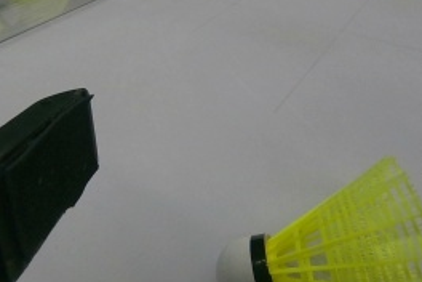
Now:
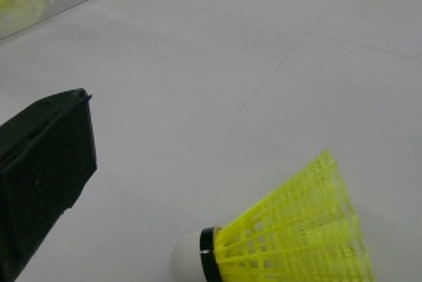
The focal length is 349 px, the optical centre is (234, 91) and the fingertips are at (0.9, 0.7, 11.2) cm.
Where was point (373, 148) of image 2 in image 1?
[419, 154]
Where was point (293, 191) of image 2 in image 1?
[355, 201]
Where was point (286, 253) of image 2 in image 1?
[352, 269]
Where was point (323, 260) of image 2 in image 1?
[395, 278]
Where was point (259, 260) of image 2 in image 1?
[319, 273]
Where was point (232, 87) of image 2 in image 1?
[266, 86]
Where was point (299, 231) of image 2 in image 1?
[366, 246]
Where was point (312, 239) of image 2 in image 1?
[381, 255]
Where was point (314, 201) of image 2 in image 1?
[381, 213]
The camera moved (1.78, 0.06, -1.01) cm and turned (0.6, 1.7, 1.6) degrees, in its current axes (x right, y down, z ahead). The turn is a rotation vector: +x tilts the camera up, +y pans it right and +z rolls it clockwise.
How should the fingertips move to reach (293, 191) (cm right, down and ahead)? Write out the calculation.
Match in image 1: (355, 201)
Lens distortion: small
Corrected for the turn = (355, 201) rotated by (-0.6, -1.7, -1.6) degrees = (347, 201)
Disparity in x = 347 - 293 = 54 px
Pixels from centre = 347 - 234 = 113 px
Depth = (focal length × move right - pixels from centre × move ahead) / disparity = (349 × 1.78 - 113 × (-1.01)) / 54 = (621.22 - (-114.13)) / 54 = 735.35 / 54 = 13.6 cm
Right of the camera = (x - centre x) × depth / focal length = (293 - 234) × 13.6 / 349 = 2.3 cm
Down from the camera = (y - centre y) × depth / focal length = (191 - 91) × 13.6 / 349 = 3.9 cm
Offset = (right, down, depth) - fingertips = (2.3, 3.9, 13.6) - (0.9, 0.7, 11.2) = (1.4, 3.2, 2.4) cm
Between the fingers? no
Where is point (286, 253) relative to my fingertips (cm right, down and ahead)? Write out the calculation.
Match in image 1: (352, 269)
Lens distortion: small
Corrected for the turn = (352, 269) rotated by (-0.6, -1.7, -1.6) degrees = (346, 269)
Disparity in x = 346 - 286 = 60 px
Pixels from centre = 346 - 234 = 112 px
Depth = (focal length × move right - pixels from centre × move ahead) / disparity = (349 × 1.78 - 112 × (-1.01)) / 60 = (621.22 - (-113.12)) / 60 = 734.34 / 60 = 12.2 cm
Right of the camera = (x - centre x) × depth / focal length = (286 - 234) × 12.2 / 349 = 1.8 cm
Down from the camera = (y - centre y) × depth / focal length = (253 - 91) × 12.2 / 349 = 5.7 cm
Offset = (right, down, depth) - fingertips = (1.8, 5.7, 12.2) - (0.9, 0.7, 11.2) = (0.9, 5.0, 1.0) cm
Between the fingers? no
